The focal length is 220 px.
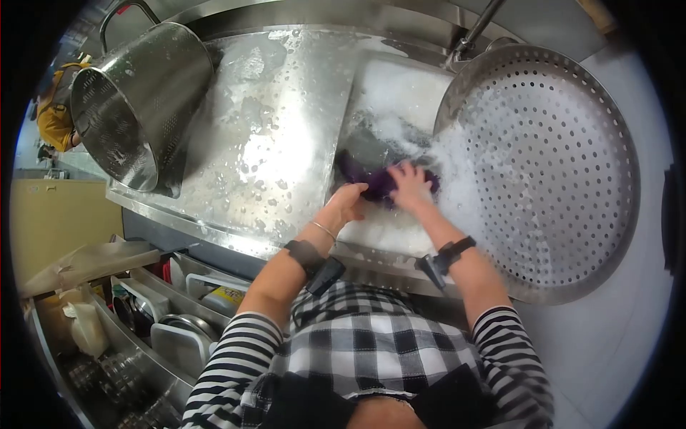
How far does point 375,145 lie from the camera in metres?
0.512

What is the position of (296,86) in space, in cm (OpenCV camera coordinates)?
(-11.9, -33.7, 47.4)

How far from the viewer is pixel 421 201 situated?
426 millimetres

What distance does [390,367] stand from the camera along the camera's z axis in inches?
7.22

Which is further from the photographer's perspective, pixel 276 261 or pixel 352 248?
pixel 352 248

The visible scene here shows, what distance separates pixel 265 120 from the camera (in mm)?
478

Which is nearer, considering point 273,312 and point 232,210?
point 273,312

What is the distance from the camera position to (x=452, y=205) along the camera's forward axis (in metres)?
0.516

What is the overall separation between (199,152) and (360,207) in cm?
46.6

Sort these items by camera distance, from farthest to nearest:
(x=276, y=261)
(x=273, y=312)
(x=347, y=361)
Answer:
(x=276, y=261)
(x=273, y=312)
(x=347, y=361)

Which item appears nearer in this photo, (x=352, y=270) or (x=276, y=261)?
(x=276, y=261)

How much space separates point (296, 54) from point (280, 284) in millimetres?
568

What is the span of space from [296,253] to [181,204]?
0.435m

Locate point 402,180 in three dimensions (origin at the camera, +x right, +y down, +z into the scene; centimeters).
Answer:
(13.2, -8.8, 47.7)

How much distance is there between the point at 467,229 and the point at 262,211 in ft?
1.702

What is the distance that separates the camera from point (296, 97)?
476 mm

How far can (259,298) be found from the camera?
28.5 centimetres

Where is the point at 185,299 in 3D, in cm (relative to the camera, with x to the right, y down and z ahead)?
(-74.1, 37.5, 78.1)

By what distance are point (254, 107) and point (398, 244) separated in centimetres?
49.8

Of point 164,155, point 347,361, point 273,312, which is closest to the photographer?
point 347,361

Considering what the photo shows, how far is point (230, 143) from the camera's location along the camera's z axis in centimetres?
48.5

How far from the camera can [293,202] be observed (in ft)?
1.607

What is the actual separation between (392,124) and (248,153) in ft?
1.188
